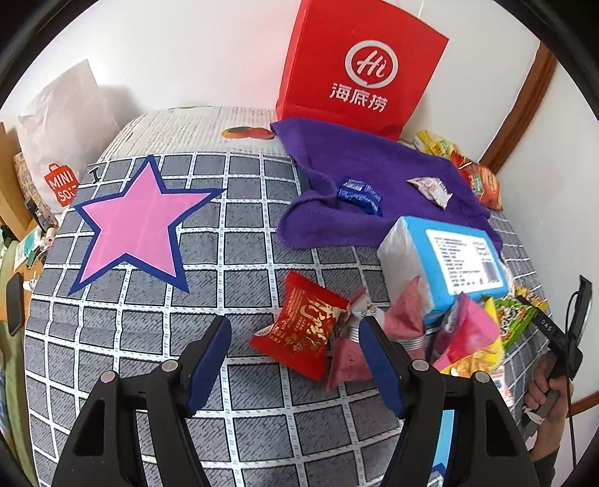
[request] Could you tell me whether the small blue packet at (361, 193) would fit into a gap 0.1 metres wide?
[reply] Yes.
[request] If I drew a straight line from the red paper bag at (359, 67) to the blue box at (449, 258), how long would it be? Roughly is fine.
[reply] Roughly 0.29 metres.
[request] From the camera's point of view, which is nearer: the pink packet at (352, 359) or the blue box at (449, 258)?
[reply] The pink packet.
